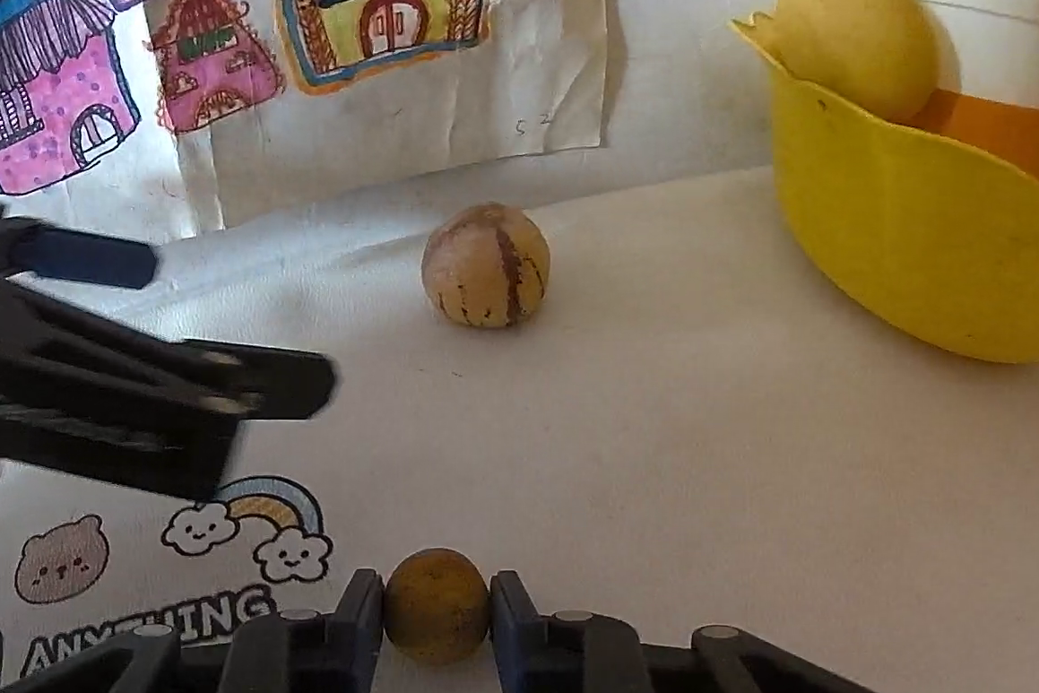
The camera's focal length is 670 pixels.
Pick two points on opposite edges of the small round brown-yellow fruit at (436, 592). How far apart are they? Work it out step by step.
Real size ≈ 2.5 cm
Opposite edges: (436, 549), (436, 665)
Size in the image = 665 - 549 = 116 px
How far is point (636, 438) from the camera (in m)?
0.21
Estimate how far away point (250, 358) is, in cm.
17.3
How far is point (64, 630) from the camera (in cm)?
18.1
